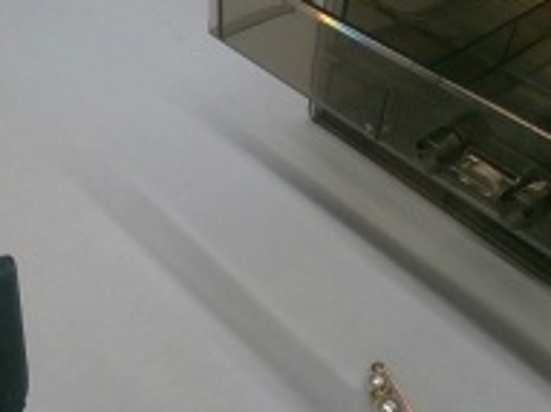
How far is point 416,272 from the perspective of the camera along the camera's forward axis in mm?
245

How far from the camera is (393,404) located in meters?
0.194

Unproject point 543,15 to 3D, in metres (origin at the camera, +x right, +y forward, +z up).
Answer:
(0.092, 0.226, 0.065)

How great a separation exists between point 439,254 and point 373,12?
0.320 feet

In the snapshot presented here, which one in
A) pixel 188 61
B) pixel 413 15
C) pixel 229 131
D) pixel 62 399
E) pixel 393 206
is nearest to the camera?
pixel 62 399

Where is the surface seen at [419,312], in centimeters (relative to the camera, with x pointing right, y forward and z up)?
(5.2, 23.1, -3.9)

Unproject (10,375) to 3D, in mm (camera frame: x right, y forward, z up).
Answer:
(-36, 82, -23)

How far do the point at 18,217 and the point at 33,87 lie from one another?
0.093 metres

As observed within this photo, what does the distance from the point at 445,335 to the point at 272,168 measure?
0.105 metres

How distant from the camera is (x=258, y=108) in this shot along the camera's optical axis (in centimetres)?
31.4

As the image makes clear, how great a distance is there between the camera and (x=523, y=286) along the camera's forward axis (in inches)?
9.69

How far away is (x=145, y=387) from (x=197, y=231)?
72mm

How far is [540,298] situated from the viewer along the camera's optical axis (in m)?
0.243

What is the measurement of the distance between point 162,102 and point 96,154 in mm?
51

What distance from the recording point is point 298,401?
198 mm

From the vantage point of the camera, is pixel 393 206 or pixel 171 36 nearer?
pixel 393 206

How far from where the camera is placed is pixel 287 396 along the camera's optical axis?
0.199m

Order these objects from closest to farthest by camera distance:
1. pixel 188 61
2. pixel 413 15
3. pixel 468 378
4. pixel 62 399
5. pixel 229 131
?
1. pixel 62 399
2. pixel 468 378
3. pixel 413 15
4. pixel 229 131
5. pixel 188 61

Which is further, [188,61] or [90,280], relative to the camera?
[188,61]

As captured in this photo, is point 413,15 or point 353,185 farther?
point 353,185

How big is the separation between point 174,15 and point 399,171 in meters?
0.177

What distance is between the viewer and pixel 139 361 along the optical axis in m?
0.201

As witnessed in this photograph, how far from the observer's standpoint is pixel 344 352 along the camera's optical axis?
21.4cm
